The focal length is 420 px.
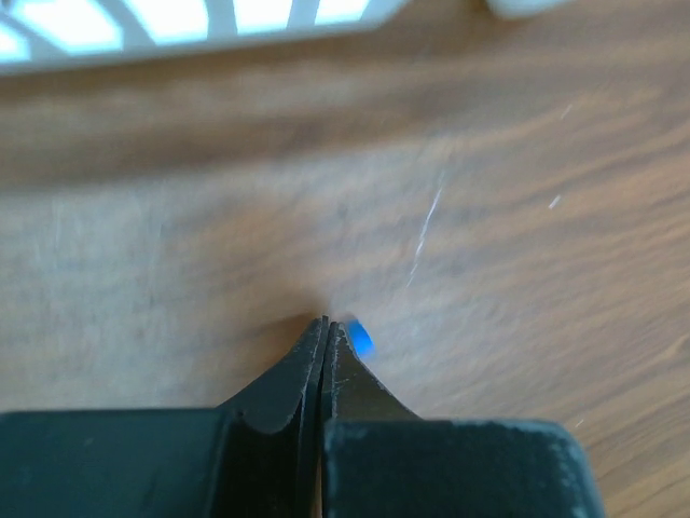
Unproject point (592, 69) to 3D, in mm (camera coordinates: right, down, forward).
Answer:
(101, -81, 175)

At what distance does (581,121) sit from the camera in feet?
0.58

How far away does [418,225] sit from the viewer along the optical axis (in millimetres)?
166

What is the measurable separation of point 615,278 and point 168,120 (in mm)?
194

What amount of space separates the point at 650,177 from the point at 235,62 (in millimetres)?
182

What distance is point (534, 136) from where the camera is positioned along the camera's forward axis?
0.566ft

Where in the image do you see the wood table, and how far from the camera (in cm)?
(518, 216), 17.4 cm

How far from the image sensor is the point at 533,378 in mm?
182

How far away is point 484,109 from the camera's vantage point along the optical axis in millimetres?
167

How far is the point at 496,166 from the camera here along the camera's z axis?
17.0 centimetres

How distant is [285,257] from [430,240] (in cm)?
5.8

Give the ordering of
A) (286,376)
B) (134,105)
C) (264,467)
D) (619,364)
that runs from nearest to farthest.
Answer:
1. (264,467)
2. (286,376)
3. (134,105)
4. (619,364)

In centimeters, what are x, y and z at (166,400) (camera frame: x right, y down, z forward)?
(-6.8, 5.0, 15.2)

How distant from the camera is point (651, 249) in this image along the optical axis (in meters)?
0.19

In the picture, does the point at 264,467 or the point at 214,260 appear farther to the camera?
the point at 214,260

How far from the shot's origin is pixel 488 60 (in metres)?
0.17

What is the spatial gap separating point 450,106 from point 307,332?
10.4 cm

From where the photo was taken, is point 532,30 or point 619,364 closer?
point 532,30

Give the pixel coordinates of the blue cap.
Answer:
(361, 340)
